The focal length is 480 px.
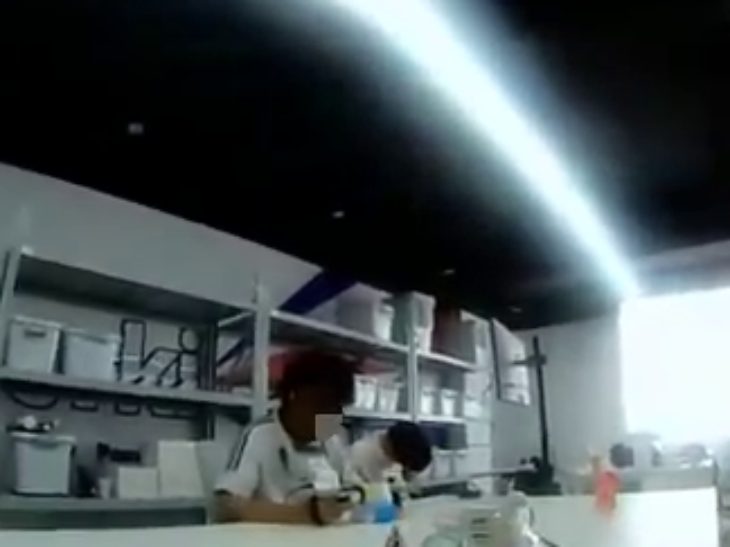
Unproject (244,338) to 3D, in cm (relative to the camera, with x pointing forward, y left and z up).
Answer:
(326.9, 85.8, -44.0)

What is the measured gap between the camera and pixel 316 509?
3.938ft

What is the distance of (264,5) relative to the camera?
6.174 ft

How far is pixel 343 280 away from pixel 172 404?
218.1 cm

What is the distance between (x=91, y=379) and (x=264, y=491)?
1.129 m

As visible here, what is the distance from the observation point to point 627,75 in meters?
2.255

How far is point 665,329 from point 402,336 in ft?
10.450

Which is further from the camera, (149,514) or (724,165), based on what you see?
(724,165)

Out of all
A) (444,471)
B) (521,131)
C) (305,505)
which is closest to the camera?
(305,505)

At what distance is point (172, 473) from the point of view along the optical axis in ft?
6.830

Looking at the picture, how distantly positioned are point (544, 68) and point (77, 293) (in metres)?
2.849

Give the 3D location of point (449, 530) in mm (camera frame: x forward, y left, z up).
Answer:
(249, -49, -151)

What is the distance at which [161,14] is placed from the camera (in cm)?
180.4

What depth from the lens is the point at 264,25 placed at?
2.000 meters

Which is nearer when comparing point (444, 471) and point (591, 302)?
point (444, 471)

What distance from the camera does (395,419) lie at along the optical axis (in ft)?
11.450

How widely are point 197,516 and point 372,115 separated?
2.480m

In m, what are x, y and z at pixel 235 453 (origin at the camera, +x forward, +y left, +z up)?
(1.395, 0.424, -0.557)

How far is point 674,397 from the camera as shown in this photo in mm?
4297

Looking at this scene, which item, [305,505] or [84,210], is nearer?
[305,505]

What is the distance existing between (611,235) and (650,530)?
3.828 m

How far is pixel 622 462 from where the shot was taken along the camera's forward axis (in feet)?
9.163

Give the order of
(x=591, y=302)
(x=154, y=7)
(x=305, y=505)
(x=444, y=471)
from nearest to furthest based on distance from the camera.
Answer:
(x=305, y=505) < (x=154, y=7) < (x=444, y=471) < (x=591, y=302)
